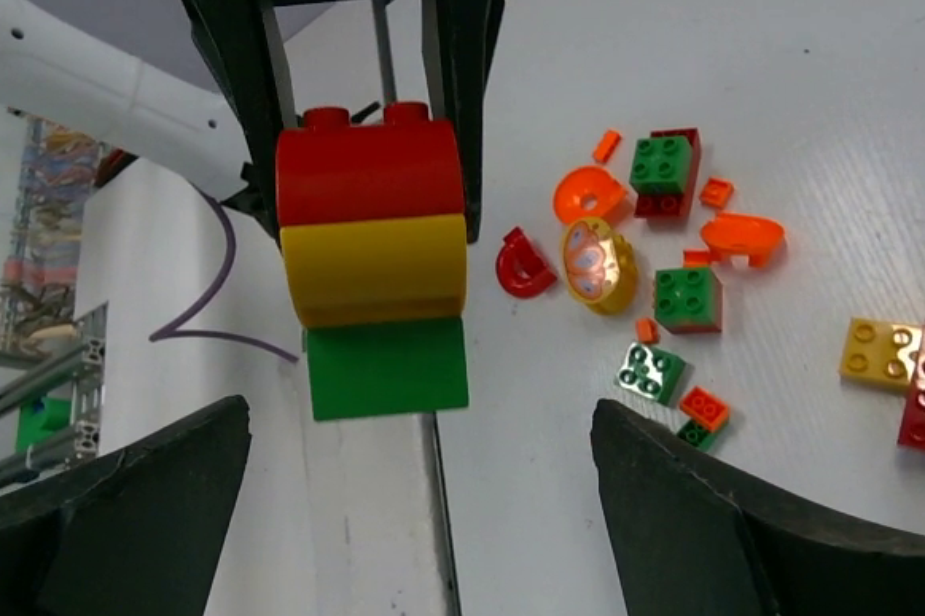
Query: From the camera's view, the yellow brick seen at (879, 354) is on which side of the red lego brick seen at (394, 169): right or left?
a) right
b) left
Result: a
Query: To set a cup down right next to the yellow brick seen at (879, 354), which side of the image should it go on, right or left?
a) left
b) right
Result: b
